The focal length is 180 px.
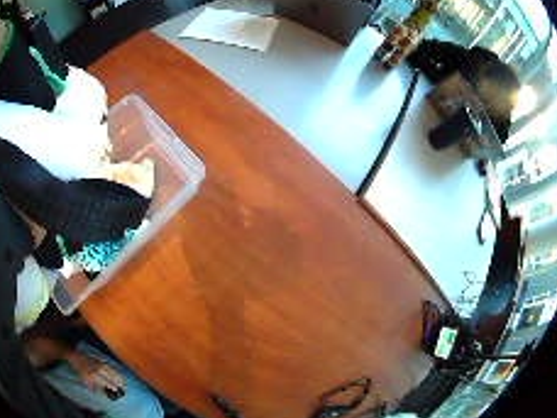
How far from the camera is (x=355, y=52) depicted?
18.94 inches

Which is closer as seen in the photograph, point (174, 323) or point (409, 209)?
point (174, 323)

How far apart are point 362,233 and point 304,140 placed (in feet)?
0.79

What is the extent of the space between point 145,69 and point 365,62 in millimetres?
711

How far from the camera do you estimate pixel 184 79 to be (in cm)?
34.8

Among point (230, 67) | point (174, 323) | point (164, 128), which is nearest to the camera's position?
point (164, 128)

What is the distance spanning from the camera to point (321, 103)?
41.4 centimetres

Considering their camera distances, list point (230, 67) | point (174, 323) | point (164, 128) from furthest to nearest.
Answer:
point (230, 67) → point (174, 323) → point (164, 128)

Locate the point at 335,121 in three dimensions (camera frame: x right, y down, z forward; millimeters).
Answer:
(148, -210, 416)

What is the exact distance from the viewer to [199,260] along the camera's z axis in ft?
1.04

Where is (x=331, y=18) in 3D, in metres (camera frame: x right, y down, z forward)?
(0.203, -0.595, 0.388)

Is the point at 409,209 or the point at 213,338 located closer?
the point at 213,338

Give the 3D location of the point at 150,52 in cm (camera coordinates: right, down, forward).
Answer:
(-37.4, -45.5, 33.2)

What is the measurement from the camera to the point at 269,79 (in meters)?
0.40

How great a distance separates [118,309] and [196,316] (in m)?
0.17

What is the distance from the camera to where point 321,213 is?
37.7 cm

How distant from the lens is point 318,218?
375 millimetres

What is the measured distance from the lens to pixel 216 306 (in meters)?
0.31

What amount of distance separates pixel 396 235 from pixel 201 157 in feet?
1.52

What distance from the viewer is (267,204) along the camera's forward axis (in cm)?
35.6

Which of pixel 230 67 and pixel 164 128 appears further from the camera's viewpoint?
pixel 230 67

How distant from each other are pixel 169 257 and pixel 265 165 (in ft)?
0.85

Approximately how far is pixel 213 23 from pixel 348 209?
2.300 feet
